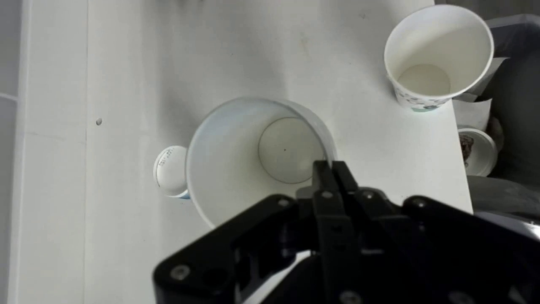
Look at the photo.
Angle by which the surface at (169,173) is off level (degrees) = 4
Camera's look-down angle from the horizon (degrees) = 69
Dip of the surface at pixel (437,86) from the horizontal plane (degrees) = 2
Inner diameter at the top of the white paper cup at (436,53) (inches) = 3.2
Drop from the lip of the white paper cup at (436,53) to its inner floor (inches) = 4.3
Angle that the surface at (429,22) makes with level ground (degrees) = 84
